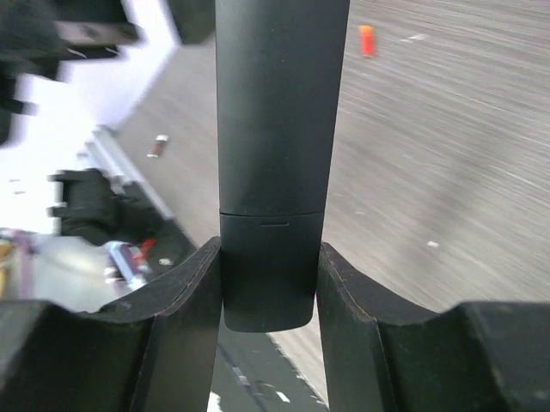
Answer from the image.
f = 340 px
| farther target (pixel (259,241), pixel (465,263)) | pixel (465,263) |
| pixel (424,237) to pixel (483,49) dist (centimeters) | 20.3 |
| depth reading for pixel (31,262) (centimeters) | 71.4 |
